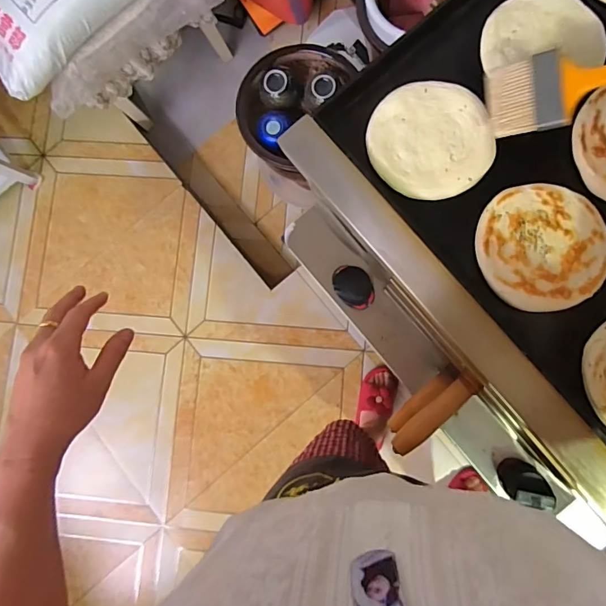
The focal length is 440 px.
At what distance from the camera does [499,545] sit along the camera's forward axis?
28.0 centimetres

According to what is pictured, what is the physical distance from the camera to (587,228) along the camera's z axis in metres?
0.407

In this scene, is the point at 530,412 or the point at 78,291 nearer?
the point at 530,412

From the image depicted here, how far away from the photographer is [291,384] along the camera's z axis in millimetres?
1369

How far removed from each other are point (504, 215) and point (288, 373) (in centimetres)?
102.8

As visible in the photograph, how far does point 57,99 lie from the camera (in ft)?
3.906

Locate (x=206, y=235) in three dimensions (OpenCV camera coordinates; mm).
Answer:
(-293, -221, 1417)

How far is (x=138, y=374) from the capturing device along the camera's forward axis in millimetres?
1380

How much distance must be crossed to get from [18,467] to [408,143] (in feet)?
1.456

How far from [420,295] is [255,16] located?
142.9cm

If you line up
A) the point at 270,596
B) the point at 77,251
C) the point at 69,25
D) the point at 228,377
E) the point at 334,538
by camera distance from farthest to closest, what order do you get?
1. the point at 77,251
2. the point at 228,377
3. the point at 69,25
4. the point at 334,538
5. the point at 270,596

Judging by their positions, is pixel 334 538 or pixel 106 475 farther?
pixel 106 475

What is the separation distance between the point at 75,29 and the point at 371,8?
2.392ft

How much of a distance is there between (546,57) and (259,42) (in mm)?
1376

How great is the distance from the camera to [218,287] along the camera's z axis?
141.6 centimetres

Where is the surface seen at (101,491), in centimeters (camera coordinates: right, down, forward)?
(-57.3, 53.8, 140.4)

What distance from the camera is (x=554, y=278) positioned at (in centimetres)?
41.0

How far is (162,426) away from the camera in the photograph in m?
1.411

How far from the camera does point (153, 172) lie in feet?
4.710

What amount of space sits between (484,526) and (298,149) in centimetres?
36.3

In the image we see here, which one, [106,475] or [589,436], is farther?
[106,475]

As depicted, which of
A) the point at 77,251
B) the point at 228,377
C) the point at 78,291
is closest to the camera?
the point at 78,291

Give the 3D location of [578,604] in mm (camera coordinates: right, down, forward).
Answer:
(148, 160, 233)
